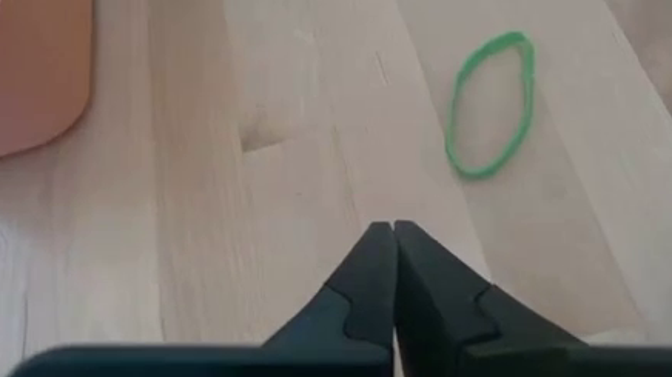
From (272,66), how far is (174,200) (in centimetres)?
8.4

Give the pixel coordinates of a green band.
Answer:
[489,106]

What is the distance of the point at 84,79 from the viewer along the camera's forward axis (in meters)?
0.27

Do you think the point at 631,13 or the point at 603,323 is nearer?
the point at 603,323

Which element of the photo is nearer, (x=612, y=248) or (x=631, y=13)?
(x=612, y=248)

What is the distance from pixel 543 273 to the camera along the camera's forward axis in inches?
7.63

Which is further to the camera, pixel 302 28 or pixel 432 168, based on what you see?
pixel 302 28

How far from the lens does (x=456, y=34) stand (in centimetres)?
24.4

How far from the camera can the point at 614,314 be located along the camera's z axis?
0.18m

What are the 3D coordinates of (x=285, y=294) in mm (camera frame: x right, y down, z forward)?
(-21, 44, 211)

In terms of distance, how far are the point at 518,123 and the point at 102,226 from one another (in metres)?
0.20

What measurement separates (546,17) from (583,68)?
3.3cm

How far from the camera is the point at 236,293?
0.21 m

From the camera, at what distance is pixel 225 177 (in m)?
0.24

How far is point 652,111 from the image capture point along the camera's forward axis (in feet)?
0.69

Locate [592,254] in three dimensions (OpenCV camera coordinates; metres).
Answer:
(0.099, 0.026, 0.193)

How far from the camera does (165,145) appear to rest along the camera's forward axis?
0.25m

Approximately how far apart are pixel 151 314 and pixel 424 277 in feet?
0.56
